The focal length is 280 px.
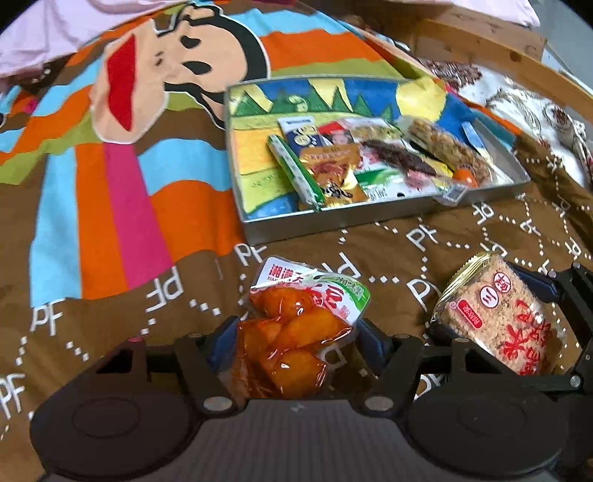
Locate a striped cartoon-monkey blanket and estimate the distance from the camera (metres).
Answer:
(111, 167), 0.233 metres

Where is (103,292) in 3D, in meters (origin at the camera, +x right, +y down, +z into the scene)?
(-0.147, 0.026, 0.167)

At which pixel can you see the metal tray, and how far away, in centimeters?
(333, 222), 22.7 centimeters

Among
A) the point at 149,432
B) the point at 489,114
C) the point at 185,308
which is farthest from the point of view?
the point at 489,114

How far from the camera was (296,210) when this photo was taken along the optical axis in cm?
24.9

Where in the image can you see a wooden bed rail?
(500, 51)

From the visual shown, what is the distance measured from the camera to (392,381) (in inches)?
2.71

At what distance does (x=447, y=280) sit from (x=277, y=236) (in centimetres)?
14.5

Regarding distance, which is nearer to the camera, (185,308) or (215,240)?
(185,308)

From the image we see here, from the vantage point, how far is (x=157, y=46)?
29.5 centimetres

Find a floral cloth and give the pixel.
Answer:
[526,108]

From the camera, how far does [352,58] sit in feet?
1.25

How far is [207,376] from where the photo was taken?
7.0 cm

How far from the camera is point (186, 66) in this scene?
31.1 centimetres

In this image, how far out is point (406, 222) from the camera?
24.5cm

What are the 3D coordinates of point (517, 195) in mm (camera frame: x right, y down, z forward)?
(283, -81, 266)

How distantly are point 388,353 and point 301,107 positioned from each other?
1.124 feet

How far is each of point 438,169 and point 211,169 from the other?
0.782ft

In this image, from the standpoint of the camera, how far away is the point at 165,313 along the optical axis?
0.539 feet

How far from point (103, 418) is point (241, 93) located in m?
0.39

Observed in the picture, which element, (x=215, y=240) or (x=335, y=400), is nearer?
(x=335, y=400)
